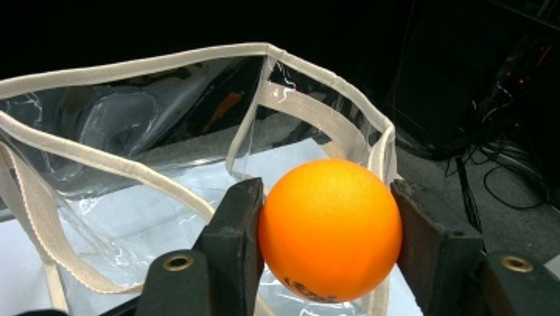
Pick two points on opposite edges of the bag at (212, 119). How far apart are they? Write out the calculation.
True size: about 27.5 cm
Edge pixels: (11, 211), (323, 70)
Size in the image = sqrt((323 - 11)^2 + (211 - 70)^2) = 342 px
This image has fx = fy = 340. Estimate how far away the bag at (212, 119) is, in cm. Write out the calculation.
Depth = focal length * true size / size in the image = 340 * 27.5 / 342 = 27.3 cm
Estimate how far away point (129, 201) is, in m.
0.40
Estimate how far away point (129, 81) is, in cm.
25.3
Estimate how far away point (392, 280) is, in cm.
37.1
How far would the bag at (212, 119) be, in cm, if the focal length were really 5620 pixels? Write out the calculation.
Depth = focal length * true size / size in the image = 5620 * 27.5 / 342 = 451.9 cm
